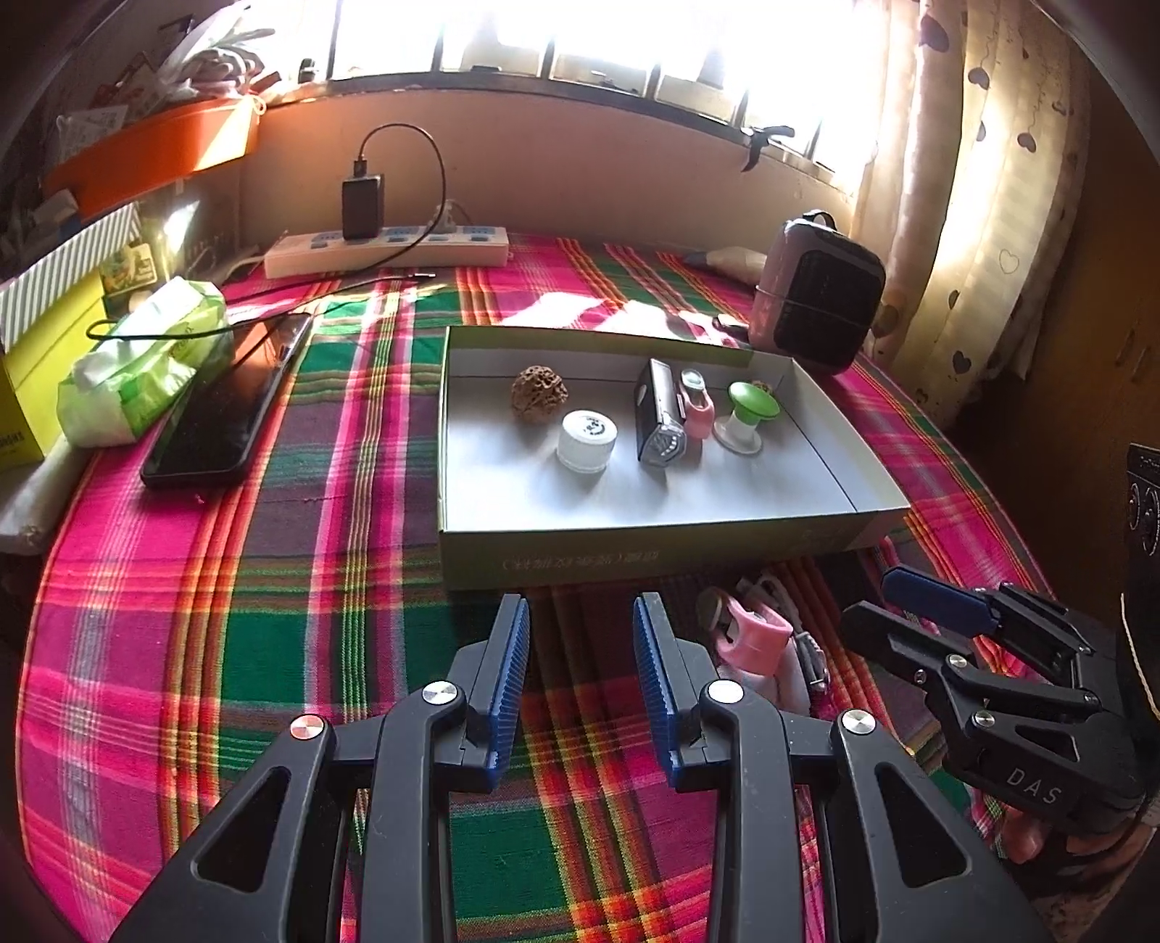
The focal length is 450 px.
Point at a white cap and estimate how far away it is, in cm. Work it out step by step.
Pixel: (586, 441)
Endpoints: (577, 473), (594, 411)
Size in pixels = sqrt((594 - 577)^2 + (473 - 411)^2) = 64 px
True size ≈ 3.2 cm
Distance = focal length * true size / size in pixels = 450 * 3.2 / 64 = 22.5 cm
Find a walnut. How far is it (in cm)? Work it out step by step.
Pixel: (539, 392)
Endpoints: (515, 378), (558, 410)
Size in pixels = sqrt((558 - 515)^2 + (410 - 378)^2) = 54 px
True size ≈ 2.7 cm
Distance = focal length * true size / size in pixels = 450 * 2.7 / 54 = 22.5 cm
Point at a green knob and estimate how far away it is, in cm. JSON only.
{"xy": [751, 414], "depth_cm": 23.7}
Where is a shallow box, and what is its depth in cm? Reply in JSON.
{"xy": [653, 559], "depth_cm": 17.1}
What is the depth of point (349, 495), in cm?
18.3
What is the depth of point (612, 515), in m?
0.204
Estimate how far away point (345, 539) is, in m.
0.169
